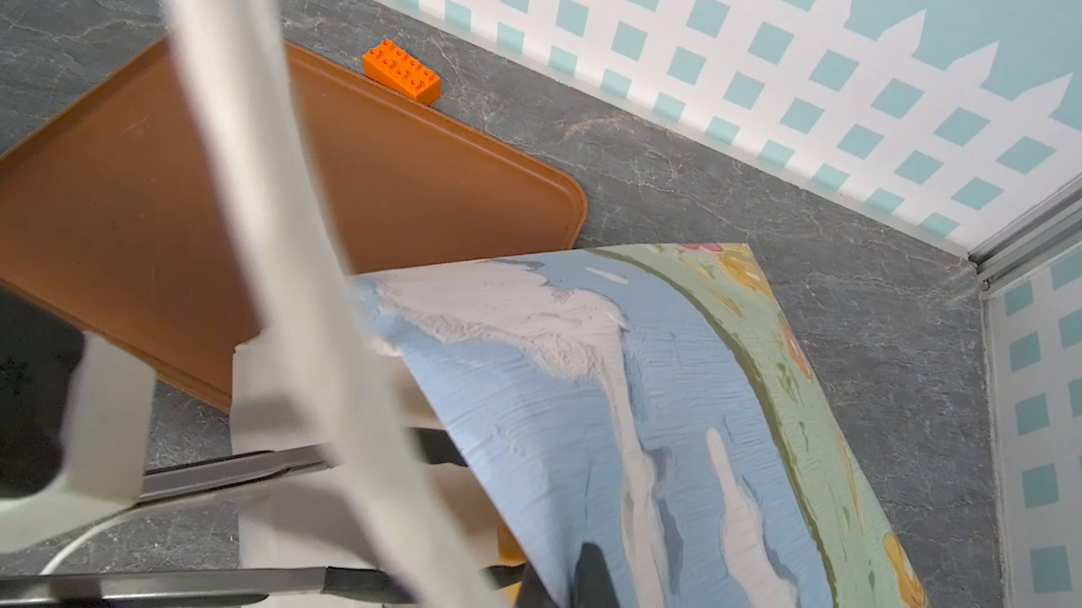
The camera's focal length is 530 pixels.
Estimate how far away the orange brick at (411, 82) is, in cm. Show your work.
True size ~ 7.0 cm
Edge pixels: (368, 51), (436, 100)
Size in pixels = sqrt((436 - 368)**2 + (100 - 51)**2) = 84 px
Depth = focal length * true size / size in pixels = 530 * 7.0 / 84 = 44.2 cm
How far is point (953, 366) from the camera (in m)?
0.447
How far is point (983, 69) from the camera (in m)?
0.421
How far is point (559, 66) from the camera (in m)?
0.557
